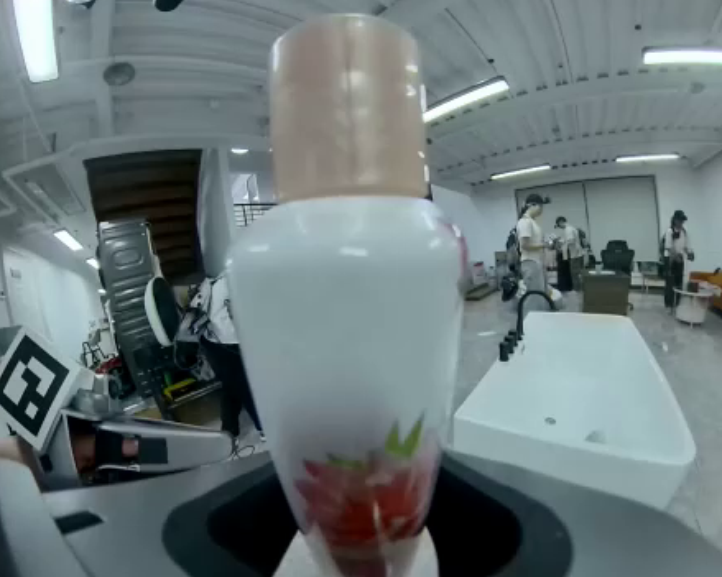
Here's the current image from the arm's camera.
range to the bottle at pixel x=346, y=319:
0.04 m
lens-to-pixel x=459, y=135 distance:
3.62 m
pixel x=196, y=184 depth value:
2.73 m
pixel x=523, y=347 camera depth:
1.18 m
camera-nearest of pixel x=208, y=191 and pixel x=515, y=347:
Pixel x=515, y=347
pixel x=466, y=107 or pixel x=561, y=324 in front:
Pixel x=561, y=324
